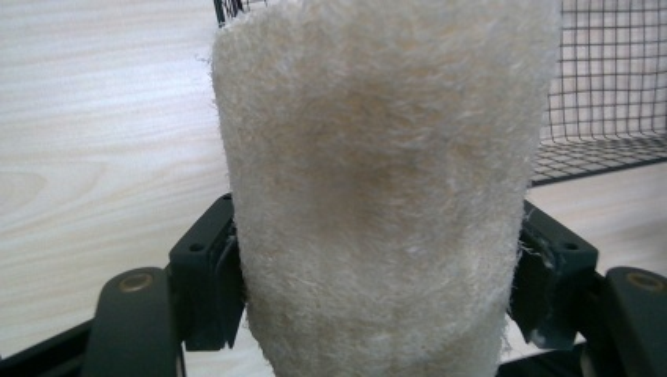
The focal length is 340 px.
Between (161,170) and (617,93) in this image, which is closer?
(161,170)

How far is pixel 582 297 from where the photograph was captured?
0.222ft

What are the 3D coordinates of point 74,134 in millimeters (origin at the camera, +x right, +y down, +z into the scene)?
(-184, -39, 241)

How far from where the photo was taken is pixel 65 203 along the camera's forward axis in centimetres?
24.9

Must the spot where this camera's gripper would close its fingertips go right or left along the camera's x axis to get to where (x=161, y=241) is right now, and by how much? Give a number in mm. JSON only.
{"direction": "left", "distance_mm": 143}

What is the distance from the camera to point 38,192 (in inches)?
9.65

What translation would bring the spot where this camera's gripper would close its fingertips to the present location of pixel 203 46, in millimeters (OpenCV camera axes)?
(-102, -109, 128)

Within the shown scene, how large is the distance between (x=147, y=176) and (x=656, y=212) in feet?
1.487

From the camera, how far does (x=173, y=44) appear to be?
23.9 centimetres

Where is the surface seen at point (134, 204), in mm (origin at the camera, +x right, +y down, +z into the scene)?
(-150, 12, 256)

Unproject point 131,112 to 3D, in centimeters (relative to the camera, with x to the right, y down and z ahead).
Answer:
(-14.5, -5.5, 24.4)

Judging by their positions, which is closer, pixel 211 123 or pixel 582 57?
pixel 211 123

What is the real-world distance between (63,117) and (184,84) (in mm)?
87

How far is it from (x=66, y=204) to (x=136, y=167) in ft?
0.189

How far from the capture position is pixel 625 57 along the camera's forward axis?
28.7 cm

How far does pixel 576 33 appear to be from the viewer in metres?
0.277

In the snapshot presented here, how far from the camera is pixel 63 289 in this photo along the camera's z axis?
260 mm

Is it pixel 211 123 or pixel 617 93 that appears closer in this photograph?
pixel 211 123

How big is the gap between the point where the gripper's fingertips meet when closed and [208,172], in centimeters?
18.0

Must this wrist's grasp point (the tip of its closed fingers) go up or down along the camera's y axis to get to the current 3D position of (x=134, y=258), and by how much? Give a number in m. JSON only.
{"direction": "down", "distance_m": 0.047}

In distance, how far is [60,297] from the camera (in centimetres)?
26.1

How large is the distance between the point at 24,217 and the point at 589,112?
0.457 meters

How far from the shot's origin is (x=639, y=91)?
0.969 feet

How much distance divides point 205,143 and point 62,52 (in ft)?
0.360

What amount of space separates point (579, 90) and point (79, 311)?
0.446m
